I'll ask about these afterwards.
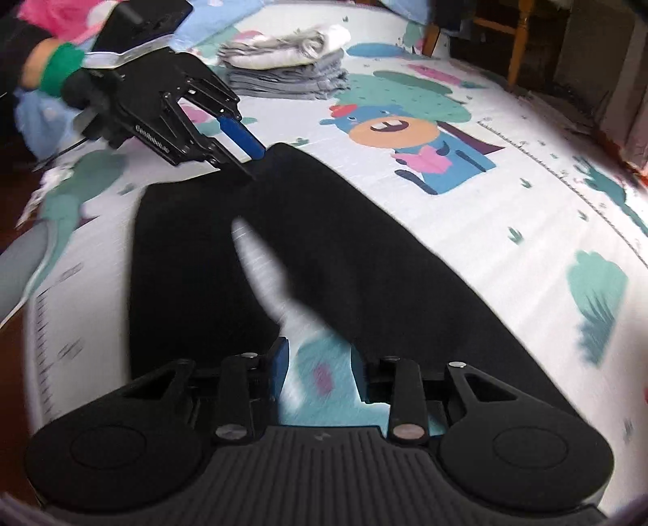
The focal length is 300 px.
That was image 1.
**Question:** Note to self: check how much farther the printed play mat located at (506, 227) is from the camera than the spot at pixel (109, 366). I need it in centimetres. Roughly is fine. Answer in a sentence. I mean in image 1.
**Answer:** Relative to the camera, the printed play mat located at (506, 227) is deeper than the spot at pixel (109, 366) by 11 cm.

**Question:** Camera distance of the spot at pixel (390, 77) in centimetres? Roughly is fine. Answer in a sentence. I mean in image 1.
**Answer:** From the lens, the spot at pixel (390, 77) is about 63 cm away.

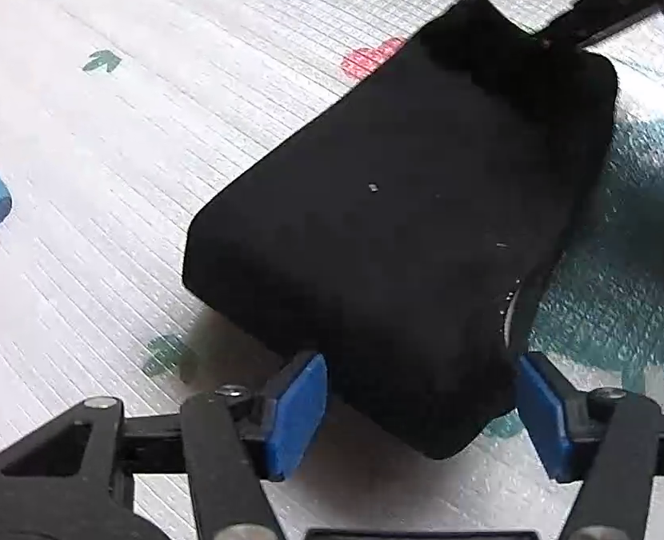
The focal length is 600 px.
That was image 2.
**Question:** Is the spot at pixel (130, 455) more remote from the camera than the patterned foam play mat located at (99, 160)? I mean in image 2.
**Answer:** No

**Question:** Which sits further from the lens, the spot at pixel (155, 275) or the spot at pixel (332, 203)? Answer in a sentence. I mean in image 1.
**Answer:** Between the spot at pixel (332, 203) and the spot at pixel (155, 275), the greater distance from the camera belongs to the spot at pixel (332, 203).

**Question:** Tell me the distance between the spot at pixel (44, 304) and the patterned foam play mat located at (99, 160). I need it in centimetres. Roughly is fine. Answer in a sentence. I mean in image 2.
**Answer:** The vector from the spot at pixel (44, 304) to the patterned foam play mat located at (99, 160) has a length of 9 cm.

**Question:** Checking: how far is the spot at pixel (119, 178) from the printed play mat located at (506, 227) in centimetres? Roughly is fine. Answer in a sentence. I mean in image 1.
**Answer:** Going straight from the spot at pixel (119, 178) to the printed play mat located at (506, 227) covers 52 cm.

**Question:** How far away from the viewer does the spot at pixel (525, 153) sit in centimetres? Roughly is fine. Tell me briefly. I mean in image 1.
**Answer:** The spot at pixel (525, 153) sits 43 cm from the camera.

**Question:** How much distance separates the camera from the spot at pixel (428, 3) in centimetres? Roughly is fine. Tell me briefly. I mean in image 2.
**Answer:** The depth of the spot at pixel (428, 3) is 38 cm.

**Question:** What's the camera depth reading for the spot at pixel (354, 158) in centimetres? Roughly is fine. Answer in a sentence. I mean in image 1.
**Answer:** From the lens, the spot at pixel (354, 158) is about 37 cm away.

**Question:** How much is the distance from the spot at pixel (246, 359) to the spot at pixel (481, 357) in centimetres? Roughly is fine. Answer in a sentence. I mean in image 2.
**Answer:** The 3D distance between the spot at pixel (246, 359) and the spot at pixel (481, 357) comes to 12 cm.

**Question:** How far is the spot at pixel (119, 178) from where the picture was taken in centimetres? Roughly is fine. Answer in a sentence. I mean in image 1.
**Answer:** The distance from the camera to the spot at pixel (119, 178) is 35 cm.

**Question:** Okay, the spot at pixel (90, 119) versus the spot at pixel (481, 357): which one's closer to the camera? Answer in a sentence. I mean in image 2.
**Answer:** From the camera's viewpoint, the closer of the spot at pixel (90, 119) and the spot at pixel (481, 357) is the spot at pixel (481, 357).

